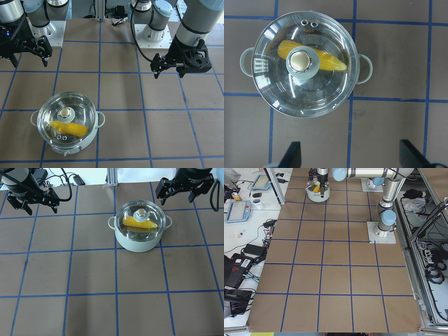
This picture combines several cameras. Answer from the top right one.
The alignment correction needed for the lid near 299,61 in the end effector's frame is 3 inches to the left and 3 inches up.
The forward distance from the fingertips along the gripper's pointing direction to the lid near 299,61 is 6 inches.
